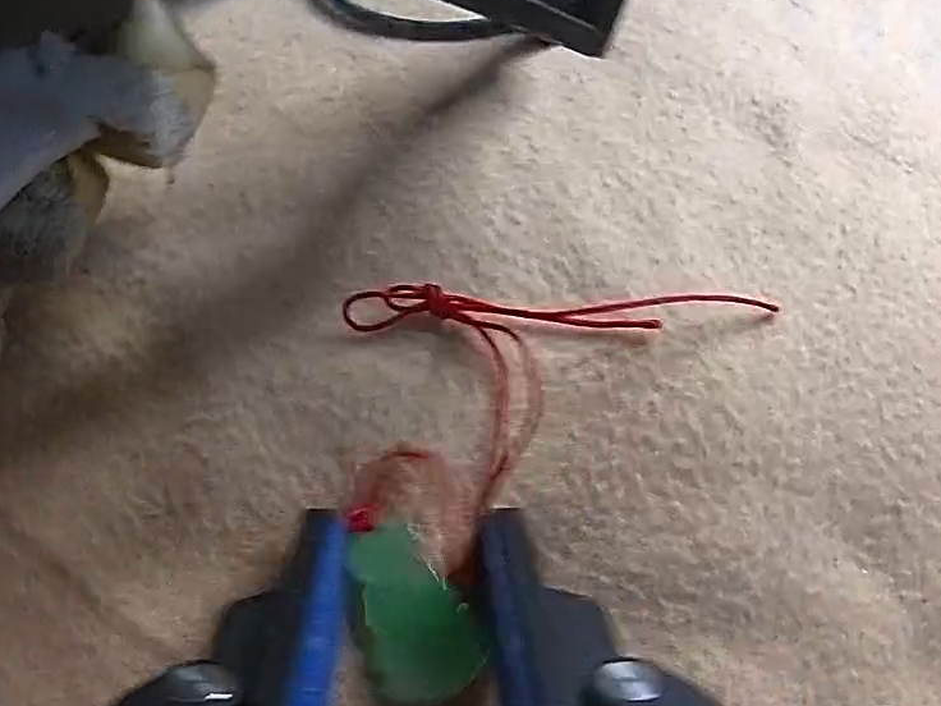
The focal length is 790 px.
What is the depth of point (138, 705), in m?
0.073
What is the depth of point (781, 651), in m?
0.108
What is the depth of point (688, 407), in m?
0.130
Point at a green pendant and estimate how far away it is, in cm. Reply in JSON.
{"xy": [425, 649], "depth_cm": 11.1}
